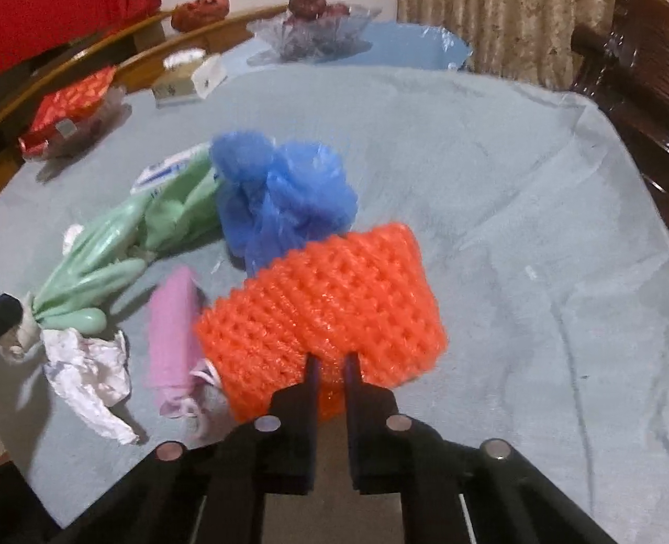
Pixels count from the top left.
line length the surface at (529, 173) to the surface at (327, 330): 242 mm
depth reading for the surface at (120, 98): 446 mm
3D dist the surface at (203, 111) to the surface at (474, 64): 2118 mm
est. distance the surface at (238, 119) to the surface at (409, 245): 332 mm
